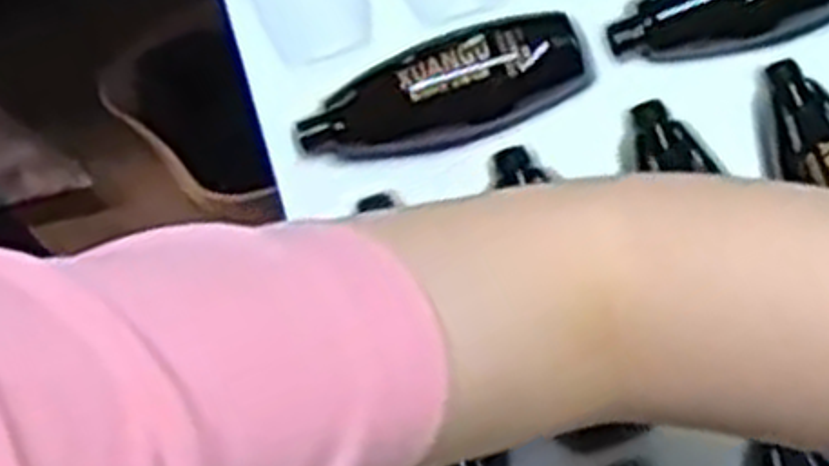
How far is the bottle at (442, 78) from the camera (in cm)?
48.6
